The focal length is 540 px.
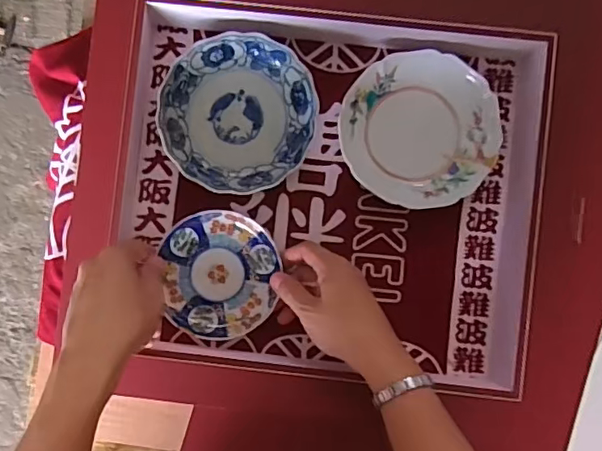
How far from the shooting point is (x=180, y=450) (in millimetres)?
517

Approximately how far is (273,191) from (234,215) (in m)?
0.050

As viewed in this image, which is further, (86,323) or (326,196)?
(326,196)

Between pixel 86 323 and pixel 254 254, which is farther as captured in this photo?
pixel 254 254

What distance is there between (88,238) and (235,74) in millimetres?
215

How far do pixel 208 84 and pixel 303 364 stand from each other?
0.291 metres

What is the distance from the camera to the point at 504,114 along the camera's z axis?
1.923ft

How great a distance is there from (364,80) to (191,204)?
0.677 ft

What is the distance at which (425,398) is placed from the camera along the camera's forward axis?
417 mm

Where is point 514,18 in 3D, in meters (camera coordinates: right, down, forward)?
(0.199, -0.198, 0.568)

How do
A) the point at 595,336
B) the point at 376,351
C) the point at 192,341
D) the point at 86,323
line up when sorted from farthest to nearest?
the point at 595,336 > the point at 192,341 > the point at 376,351 > the point at 86,323

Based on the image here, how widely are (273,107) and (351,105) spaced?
0.247 ft

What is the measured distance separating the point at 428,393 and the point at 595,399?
250 millimetres

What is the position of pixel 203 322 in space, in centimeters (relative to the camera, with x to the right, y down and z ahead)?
(-9.6, 9.4, 51.1)

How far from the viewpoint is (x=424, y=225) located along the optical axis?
22.12 inches

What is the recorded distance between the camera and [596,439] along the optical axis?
57.3 centimetres

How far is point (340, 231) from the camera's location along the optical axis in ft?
1.815

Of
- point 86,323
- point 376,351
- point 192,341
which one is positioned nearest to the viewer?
point 86,323

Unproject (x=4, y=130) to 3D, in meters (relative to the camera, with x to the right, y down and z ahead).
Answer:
(-0.764, -0.247, 1.301)

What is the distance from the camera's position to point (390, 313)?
0.555 meters

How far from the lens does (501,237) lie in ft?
1.872

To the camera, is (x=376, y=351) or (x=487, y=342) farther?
(x=487, y=342)

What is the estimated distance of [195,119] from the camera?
0.528 metres
